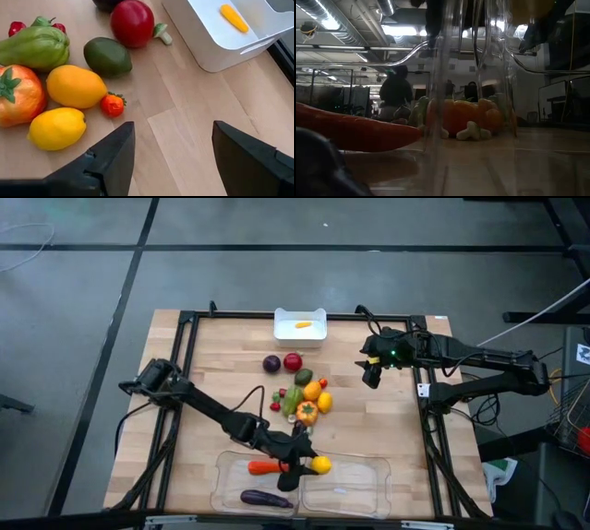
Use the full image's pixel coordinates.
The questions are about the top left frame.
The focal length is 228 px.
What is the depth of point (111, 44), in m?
0.320
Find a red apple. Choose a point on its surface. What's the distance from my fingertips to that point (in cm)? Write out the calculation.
Where the fingertips would meet: at (174, 131), depth ≈ 10.9 cm
Red apple: at (132, 21), depth ≈ 32.6 cm
Ahead = object depth − fingertip depth = 32.6 − 10.9 = 21.7 cm
Right of the fingertips ≈ -3.9 cm
Down from the fingertips ≈ -12.2 cm
Straight-line distance = √(ahead² + right² + down²) = √(21.7² + (-3.9)² + (-12.2)²) = 25.2 cm
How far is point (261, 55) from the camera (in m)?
0.388
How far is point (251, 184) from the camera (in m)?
0.071
